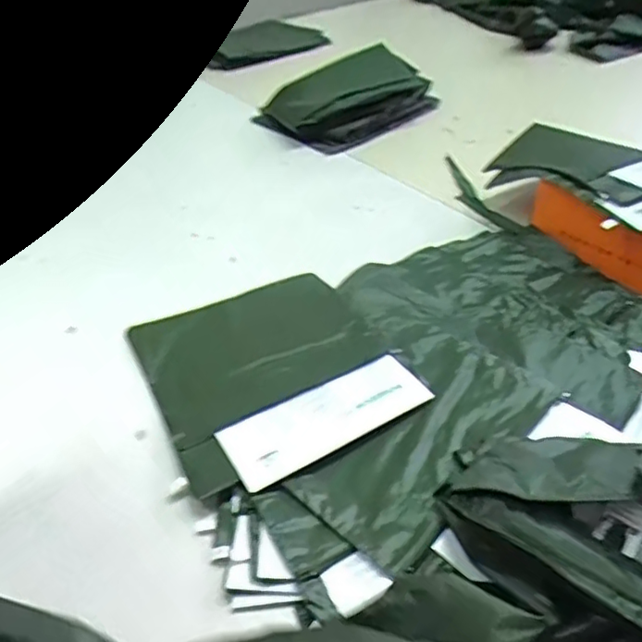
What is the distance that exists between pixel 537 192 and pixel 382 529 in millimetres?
519

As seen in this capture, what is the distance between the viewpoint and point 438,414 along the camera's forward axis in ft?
2.011

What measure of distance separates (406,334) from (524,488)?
0.292 metres

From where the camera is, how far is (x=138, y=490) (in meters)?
0.593

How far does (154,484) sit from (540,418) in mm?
392

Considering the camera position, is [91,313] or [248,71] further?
[248,71]

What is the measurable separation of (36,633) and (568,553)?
15.88 inches

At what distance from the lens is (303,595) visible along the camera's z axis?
0.492 meters

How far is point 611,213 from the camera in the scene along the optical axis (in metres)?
0.729

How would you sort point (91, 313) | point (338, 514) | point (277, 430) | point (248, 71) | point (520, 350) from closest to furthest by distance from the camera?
point (338, 514), point (277, 430), point (520, 350), point (91, 313), point (248, 71)

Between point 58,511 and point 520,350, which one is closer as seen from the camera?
point 58,511

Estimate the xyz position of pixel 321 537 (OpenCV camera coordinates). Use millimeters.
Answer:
(0, 189, 521)

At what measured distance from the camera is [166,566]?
53.4cm

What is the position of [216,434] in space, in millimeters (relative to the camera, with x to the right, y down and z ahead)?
(-107, 117, 615)

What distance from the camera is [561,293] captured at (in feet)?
2.562

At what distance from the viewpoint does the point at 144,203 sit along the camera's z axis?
1052mm

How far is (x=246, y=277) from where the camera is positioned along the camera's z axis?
86.1 centimetres

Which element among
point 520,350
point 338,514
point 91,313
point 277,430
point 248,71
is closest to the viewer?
point 338,514

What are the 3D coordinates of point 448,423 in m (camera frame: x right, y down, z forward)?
(0.129, 0.104, 0.607)

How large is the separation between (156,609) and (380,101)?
1.053 meters

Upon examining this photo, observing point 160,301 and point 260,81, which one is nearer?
point 160,301

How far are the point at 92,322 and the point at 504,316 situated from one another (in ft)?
1.748

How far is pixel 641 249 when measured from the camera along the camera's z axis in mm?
746
